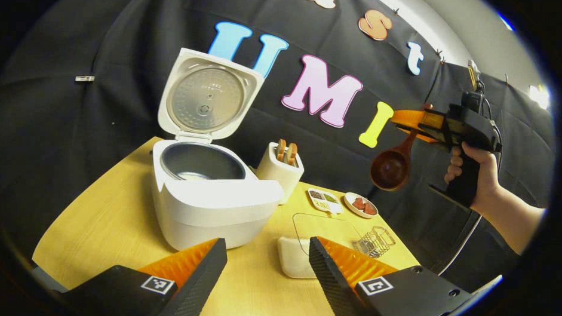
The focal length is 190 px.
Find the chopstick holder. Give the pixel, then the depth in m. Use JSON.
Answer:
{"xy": [279, 168], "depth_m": 0.586}

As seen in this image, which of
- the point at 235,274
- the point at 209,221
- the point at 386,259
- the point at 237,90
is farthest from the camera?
the point at 386,259

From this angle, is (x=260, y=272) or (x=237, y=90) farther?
(x=237, y=90)

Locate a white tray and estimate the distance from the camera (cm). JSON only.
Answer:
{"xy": [294, 249], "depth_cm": 44.6}

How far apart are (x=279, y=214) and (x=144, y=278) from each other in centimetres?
56.2

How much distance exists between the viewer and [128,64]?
20.81 inches

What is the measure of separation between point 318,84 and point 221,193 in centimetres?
74.5

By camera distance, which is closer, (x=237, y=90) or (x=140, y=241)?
(x=140, y=241)

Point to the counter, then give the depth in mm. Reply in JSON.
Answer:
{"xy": [121, 216], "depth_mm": 300}

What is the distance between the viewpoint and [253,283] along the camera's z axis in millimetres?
308

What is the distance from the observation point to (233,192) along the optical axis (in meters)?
0.294

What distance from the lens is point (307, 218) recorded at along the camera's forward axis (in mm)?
641

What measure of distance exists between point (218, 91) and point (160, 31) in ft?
1.821

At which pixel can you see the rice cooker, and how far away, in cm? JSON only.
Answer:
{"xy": [208, 204], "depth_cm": 24.9}

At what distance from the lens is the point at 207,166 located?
49.9 centimetres

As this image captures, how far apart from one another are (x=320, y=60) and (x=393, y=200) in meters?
0.963

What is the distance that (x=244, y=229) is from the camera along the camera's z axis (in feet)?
1.086

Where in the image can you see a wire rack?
[375, 240]

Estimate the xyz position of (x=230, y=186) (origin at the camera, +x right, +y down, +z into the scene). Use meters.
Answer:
(-0.083, 0.053, 0.303)

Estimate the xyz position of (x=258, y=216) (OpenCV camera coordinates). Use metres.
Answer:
(-0.040, 0.120, 0.329)

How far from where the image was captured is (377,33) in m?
0.721

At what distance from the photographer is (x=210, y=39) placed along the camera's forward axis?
2.008 feet
